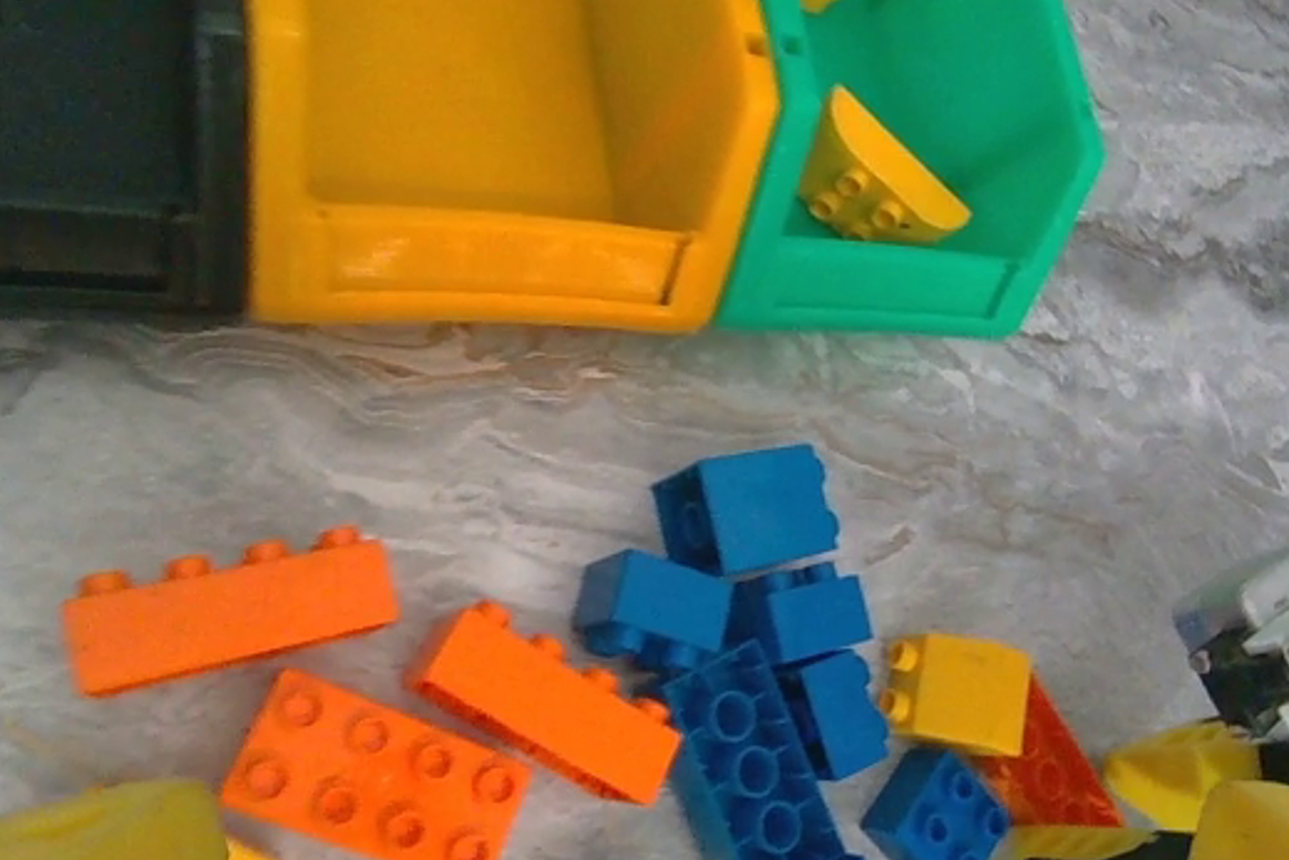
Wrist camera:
If the image were rotated 180 degrees in its own plane, which side of the yellow lego at x=959, y=692 would the yellow-orange lego at x=507, y=682 be on, left or right? -> right
If the yellow lego at x=959, y=692 were pushed directly away from the centre of the photo, which way would it move in the image, left or right? -> right
